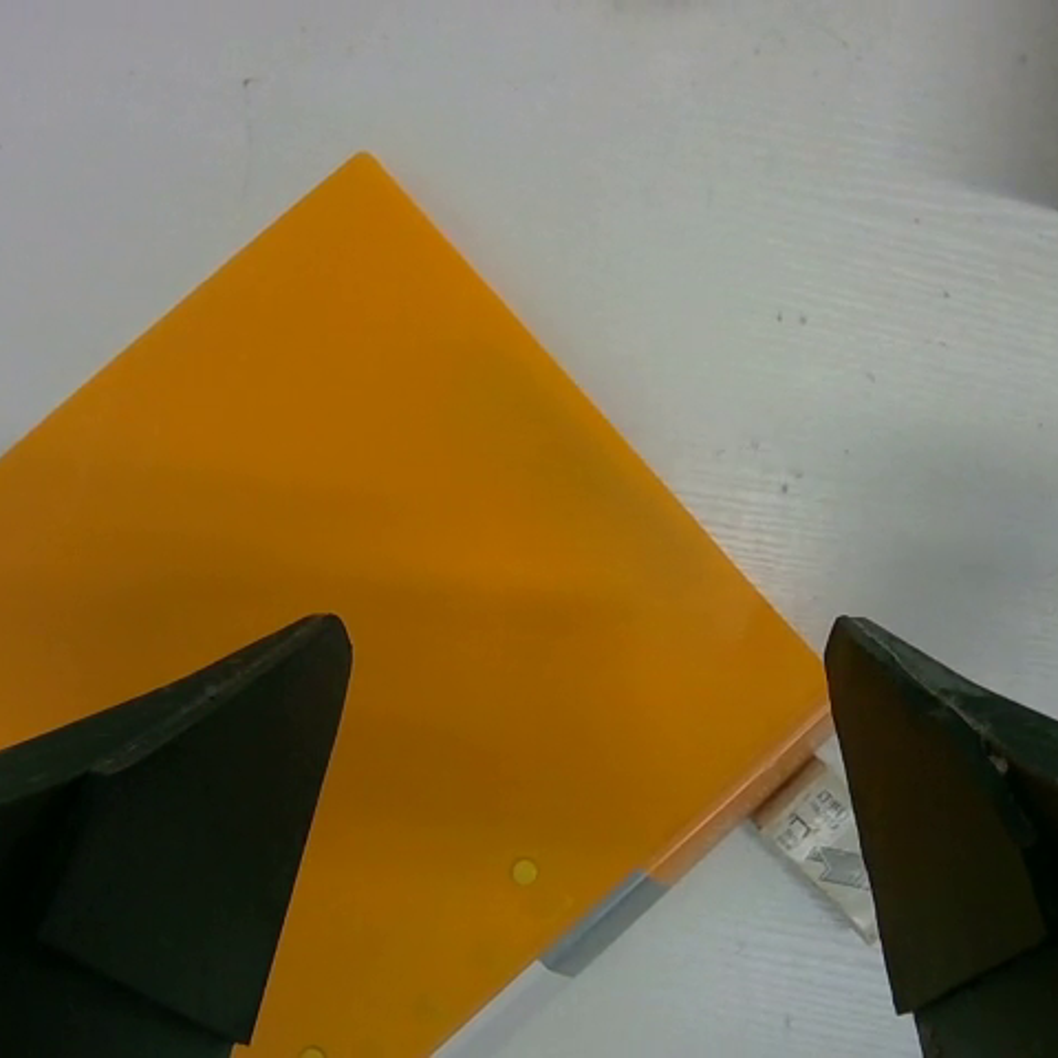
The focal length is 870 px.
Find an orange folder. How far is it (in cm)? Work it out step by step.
Pixel: (338, 435)
Opposite edges: (76, 395), (558, 937)
Span in the image = √((558 - 76)² + (937 - 395)²) = 725 px
Real span ≈ 22.7 cm
Depth = focal length · real span / span in the image = 870 · 22.7 / 725 = 27.2 cm
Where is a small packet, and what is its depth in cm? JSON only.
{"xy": [803, 821], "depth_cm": 27.2}
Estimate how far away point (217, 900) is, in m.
0.103
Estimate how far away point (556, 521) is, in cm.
27.2
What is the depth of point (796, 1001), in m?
0.285
